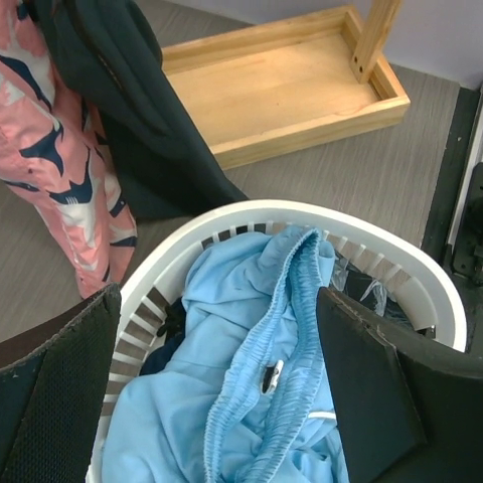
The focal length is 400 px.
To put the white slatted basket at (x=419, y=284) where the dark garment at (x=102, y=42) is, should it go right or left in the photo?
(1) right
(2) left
2
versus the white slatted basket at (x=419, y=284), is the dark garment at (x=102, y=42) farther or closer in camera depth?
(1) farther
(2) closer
2
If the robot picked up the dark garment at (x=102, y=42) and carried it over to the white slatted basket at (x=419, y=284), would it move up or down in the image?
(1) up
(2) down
2
